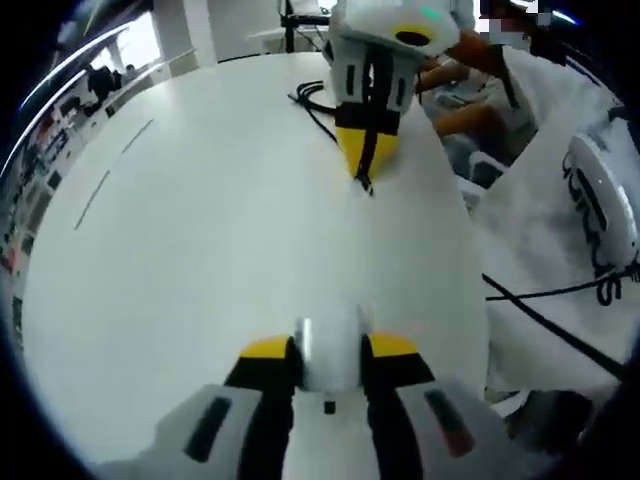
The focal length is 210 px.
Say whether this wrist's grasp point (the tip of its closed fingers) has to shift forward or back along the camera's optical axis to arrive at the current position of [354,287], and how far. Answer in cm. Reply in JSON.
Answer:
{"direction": "forward", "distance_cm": 2.1}

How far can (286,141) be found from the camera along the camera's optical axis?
0.222m

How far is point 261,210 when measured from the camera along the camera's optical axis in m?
0.175

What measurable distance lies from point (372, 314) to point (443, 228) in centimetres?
10.3

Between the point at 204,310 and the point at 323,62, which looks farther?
the point at 323,62

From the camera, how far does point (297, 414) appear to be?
4.00 inches

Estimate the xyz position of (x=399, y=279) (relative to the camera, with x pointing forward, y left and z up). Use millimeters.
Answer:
(148, -56, -30)

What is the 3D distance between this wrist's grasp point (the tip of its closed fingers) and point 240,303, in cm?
5.9

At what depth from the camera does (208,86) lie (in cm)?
36.0

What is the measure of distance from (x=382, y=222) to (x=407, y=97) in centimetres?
12.0

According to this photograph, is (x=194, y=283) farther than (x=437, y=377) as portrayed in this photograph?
Yes

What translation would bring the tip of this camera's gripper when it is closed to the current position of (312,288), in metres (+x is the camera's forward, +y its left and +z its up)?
(0.020, 0.006, 0.016)

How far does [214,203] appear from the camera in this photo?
0.588 feet

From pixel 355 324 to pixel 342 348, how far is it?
1.5 cm

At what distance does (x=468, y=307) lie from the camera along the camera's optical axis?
0.444 feet

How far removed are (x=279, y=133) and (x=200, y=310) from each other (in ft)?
0.696

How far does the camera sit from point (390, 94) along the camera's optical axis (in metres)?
0.145

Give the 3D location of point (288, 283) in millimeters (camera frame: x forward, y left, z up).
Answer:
(146, 25, -31)

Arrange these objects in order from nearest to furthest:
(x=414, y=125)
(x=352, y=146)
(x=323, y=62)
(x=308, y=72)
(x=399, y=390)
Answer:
1. (x=399, y=390)
2. (x=352, y=146)
3. (x=414, y=125)
4. (x=308, y=72)
5. (x=323, y=62)

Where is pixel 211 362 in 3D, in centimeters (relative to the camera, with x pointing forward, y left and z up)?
(11.5, 8.0, -8.7)

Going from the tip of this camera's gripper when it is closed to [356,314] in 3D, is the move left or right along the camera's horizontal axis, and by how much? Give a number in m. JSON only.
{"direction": "right", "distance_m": 0.019}

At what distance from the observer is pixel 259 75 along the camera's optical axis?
0.364 m

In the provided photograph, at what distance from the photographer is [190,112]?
287mm

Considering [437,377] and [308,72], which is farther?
[308,72]

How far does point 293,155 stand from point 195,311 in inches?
6.95

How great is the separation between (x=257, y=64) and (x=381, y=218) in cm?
60.5

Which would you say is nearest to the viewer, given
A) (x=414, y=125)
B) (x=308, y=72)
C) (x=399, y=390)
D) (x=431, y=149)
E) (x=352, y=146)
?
(x=399, y=390)
